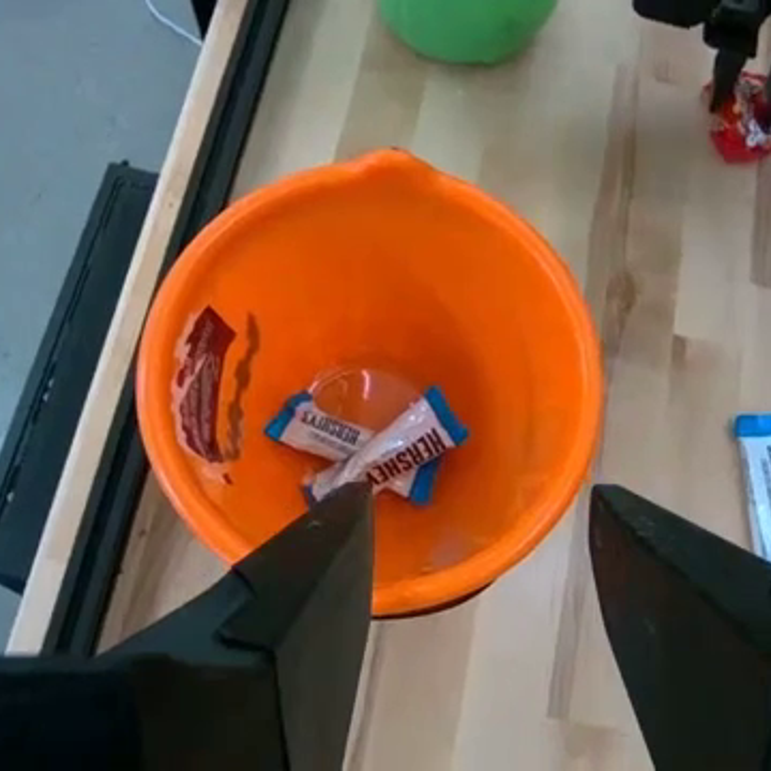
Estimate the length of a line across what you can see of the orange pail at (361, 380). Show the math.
Real span ≈ 16.5 cm
Edges: (189, 246), (551, 528)
Span in pixels = √((551 - 189)² + (528 - 246)²) = 459 px
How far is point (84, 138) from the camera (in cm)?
128.7
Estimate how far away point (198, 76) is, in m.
0.41
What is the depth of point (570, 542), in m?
0.38
